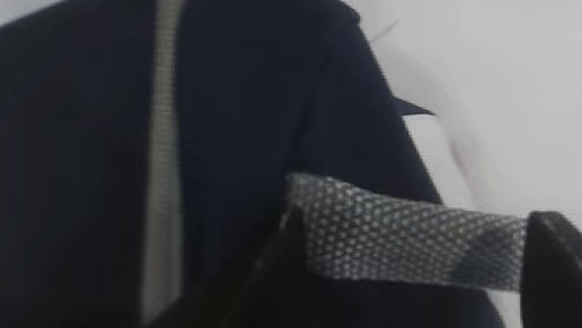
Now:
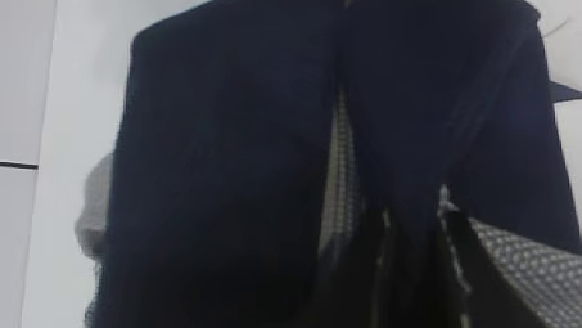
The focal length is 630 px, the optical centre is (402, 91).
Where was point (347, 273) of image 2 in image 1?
on the gripper
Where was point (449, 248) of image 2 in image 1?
on the gripper
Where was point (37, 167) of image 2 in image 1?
out of view
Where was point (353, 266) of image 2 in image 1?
on the gripper
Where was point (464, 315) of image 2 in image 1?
on the gripper
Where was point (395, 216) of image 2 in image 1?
on the gripper
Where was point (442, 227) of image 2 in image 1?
on the gripper
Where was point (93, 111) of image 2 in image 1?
out of view
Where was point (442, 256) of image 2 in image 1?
on the gripper
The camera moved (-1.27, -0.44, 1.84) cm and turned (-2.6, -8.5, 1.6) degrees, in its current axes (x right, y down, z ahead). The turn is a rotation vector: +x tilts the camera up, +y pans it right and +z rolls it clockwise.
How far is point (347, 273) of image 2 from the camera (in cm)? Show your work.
Match in image 1: it moves with the camera, so can't triangulate
Estimated depth ≈ 9.2 cm
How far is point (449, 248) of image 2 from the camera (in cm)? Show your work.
Match in image 1: it moves with the camera, so can't triangulate
Estimated depth ≈ 9.9 cm
